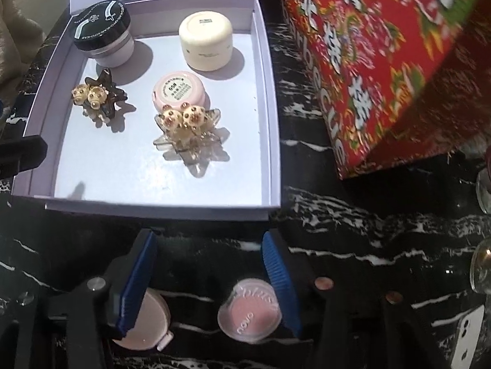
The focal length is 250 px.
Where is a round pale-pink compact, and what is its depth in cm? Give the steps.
Location: (175, 88)
Edge pixels: (152, 95), (203, 85)
Size in the image = √((203 - 152)² + (95 - 85)²) = 52 px
Real size ≈ 4.9 cm
Depth = focal length × real size / size in the image = 250 × 4.9 / 52 = 23.6 cm
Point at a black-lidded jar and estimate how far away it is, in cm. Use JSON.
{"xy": [103, 35], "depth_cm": 20.2}
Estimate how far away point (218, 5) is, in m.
0.236
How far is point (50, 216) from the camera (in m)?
0.223
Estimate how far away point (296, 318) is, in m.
0.066
